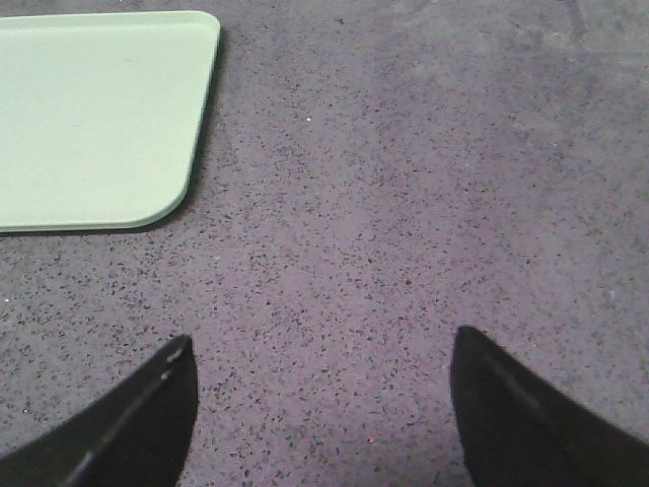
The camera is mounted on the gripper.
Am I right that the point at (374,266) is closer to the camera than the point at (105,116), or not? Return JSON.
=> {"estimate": true}
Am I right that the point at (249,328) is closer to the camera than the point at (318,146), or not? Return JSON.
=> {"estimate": true}
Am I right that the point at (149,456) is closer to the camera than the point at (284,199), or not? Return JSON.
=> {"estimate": true}
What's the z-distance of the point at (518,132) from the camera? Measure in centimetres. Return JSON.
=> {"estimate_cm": 37.2}
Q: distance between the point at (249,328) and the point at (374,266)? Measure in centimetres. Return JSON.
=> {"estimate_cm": 8.2}
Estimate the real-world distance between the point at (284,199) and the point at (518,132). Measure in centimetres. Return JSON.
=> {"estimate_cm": 18.2}
